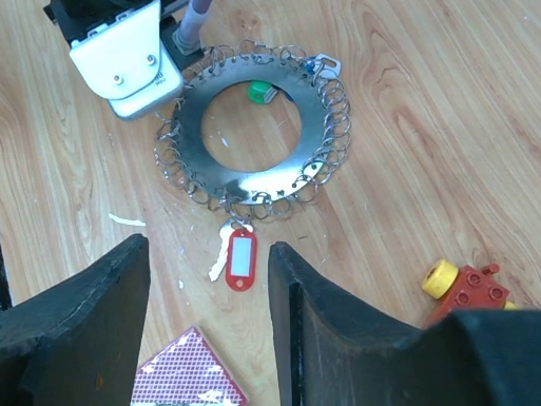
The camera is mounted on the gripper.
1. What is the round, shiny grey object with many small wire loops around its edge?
It is a flat metal ring with small key rings around its edge.
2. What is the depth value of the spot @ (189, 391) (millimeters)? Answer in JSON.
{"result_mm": 313}
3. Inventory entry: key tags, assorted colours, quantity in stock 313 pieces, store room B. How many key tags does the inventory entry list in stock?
The entry lists 313 pieces in stock.
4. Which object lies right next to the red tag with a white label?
A key
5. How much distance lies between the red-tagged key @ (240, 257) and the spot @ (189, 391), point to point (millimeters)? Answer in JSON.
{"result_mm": 105}
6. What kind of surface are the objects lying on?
A light wood-grain surface
